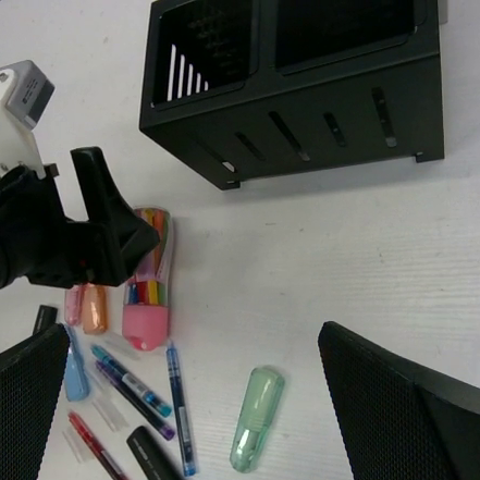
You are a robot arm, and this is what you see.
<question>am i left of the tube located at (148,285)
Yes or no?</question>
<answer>no</answer>
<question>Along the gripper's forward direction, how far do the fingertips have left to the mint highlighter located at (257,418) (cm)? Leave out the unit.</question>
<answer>4.4</answer>
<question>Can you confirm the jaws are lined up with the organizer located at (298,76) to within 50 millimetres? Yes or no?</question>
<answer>no</answer>
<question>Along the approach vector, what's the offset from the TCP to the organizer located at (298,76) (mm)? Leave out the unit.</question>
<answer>161</answer>
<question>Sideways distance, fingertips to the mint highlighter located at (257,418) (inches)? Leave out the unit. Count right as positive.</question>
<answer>1.9</answer>
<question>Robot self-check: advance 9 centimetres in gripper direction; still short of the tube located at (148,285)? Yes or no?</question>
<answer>yes</answer>
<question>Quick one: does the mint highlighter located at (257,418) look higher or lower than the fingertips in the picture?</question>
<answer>lower</answer>
